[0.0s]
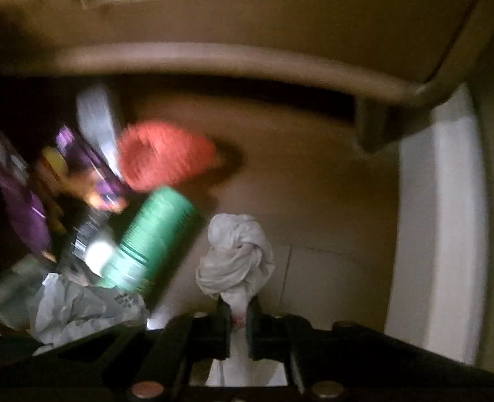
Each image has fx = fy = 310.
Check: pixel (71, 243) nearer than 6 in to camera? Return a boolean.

False

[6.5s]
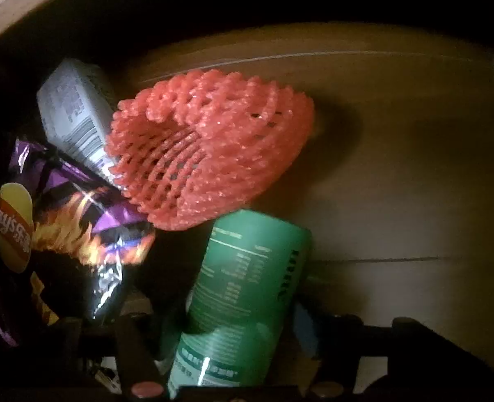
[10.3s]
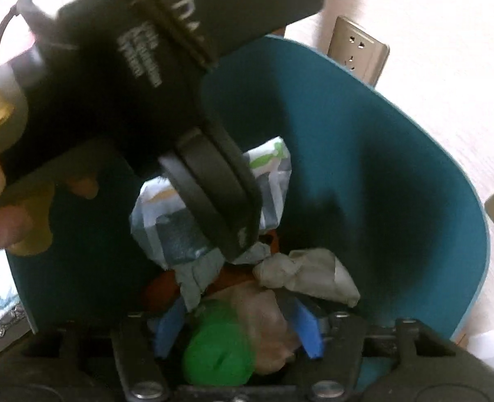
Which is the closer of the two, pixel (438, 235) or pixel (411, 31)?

pixel (438, 235)

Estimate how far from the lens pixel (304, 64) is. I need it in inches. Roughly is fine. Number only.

8

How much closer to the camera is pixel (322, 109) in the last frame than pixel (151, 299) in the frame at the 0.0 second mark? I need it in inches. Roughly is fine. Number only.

2

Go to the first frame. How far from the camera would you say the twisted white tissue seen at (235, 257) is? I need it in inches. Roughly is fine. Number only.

5

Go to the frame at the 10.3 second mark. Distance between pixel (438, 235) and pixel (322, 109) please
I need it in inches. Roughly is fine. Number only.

5

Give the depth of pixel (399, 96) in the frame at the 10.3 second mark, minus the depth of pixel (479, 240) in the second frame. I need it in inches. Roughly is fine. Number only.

8

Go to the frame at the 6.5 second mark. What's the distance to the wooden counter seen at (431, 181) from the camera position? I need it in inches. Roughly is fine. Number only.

6

